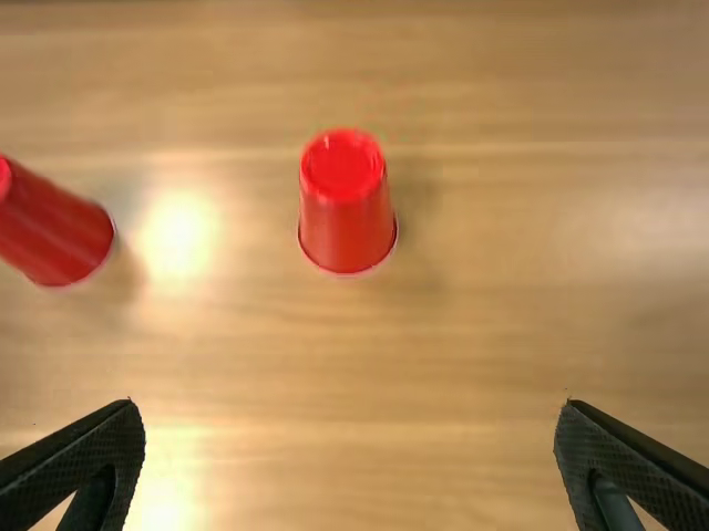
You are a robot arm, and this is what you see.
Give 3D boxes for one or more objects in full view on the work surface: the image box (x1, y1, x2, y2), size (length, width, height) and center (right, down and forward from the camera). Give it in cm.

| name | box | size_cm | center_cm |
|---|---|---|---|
| red plastic cup | [298, 129, 397, 274] | [7.7, 7.5, 11.4] | [-0.3, -4.2, 35.8] |

